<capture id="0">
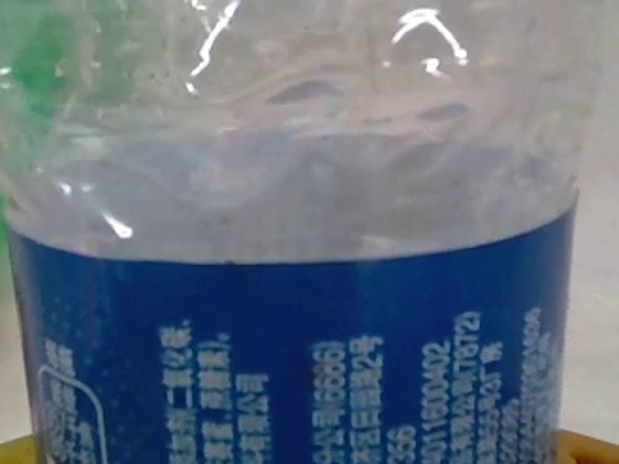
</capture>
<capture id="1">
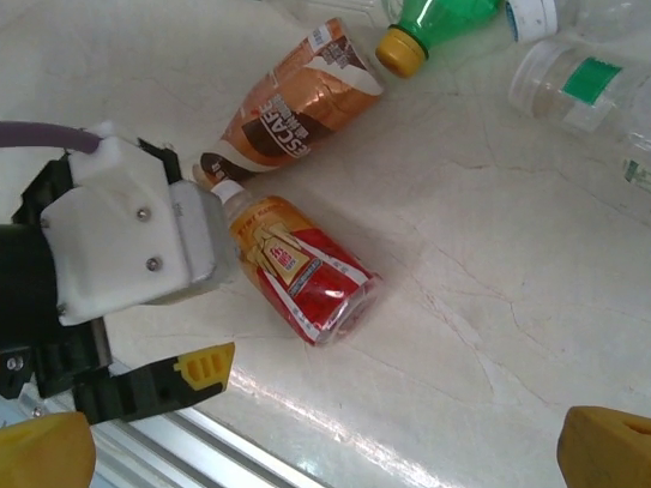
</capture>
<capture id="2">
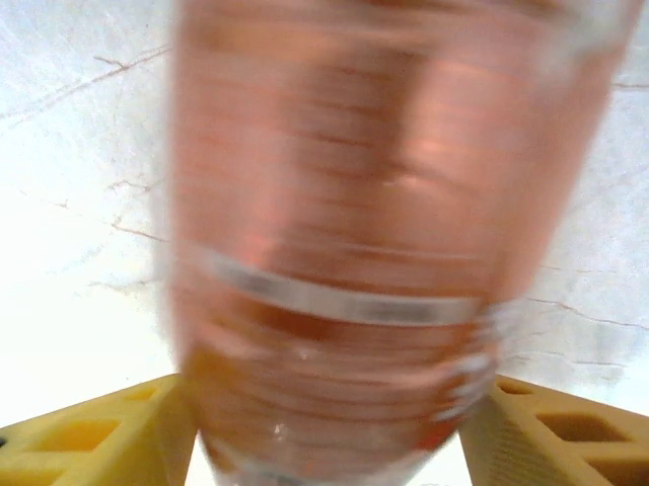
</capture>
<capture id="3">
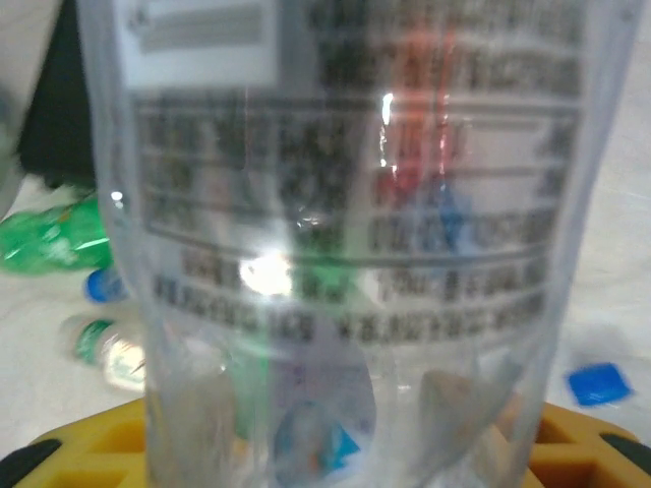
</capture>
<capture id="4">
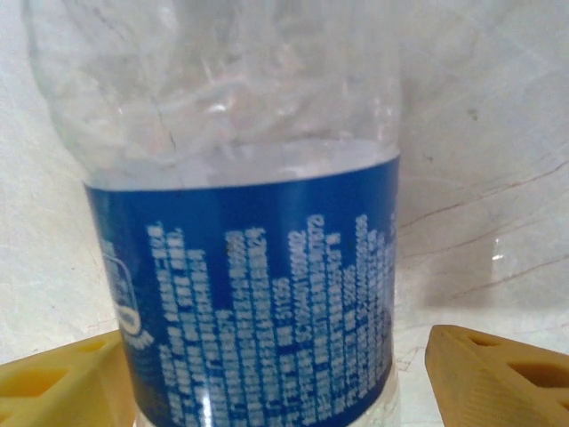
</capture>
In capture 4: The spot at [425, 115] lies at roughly eighty-four millimetres from the camera.
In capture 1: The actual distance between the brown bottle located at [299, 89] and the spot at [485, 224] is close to one hundred forty-six millimetres.
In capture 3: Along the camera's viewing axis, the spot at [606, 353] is two hundred sixty-four millimetres out.
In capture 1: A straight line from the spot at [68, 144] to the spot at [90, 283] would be fifty-nine millimetres long.
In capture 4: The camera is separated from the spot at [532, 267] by ninety-three millimetres.
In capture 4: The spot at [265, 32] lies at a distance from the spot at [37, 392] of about ninety-four millimetres.
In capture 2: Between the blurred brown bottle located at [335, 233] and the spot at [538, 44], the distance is fifty-seven millimetres.
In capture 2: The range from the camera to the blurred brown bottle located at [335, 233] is eighty-one millimetres.
